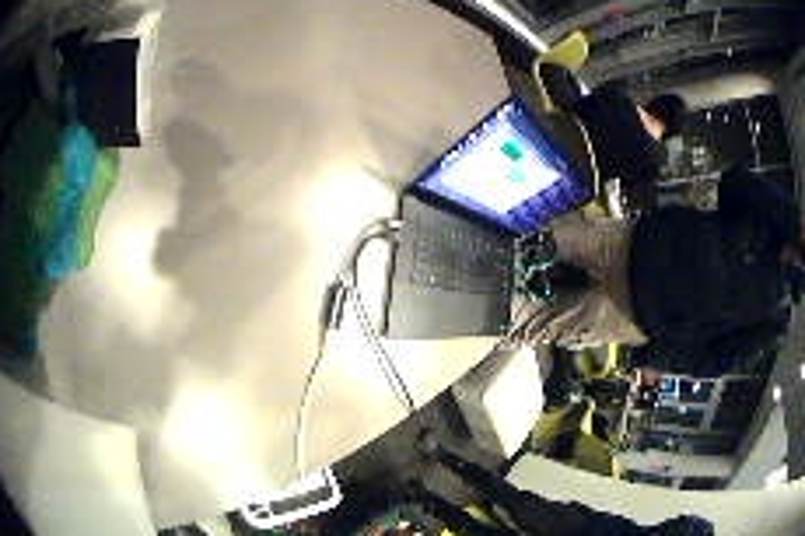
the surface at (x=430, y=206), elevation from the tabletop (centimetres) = 1.6
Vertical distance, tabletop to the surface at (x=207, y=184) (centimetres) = 0.0
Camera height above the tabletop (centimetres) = 36.5
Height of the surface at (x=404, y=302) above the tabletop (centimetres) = 1.5
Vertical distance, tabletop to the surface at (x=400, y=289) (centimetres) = 1.5
